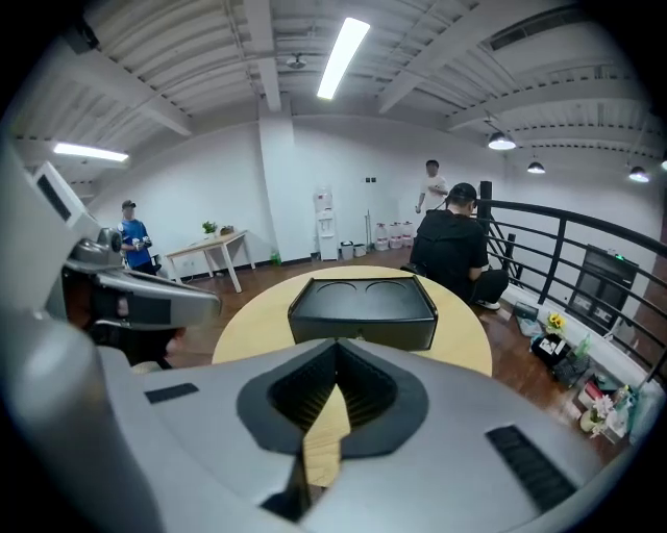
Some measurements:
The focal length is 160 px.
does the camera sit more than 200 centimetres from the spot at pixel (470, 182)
Yes
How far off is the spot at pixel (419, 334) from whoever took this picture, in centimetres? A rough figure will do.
~22 centimetres
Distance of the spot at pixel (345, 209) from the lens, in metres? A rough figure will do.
~2.79 metres
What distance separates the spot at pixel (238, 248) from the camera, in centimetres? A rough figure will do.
~261 centimetres
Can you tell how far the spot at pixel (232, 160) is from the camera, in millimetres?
~2102 millimetres
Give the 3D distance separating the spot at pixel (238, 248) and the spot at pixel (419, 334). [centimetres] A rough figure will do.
~307 centimetres
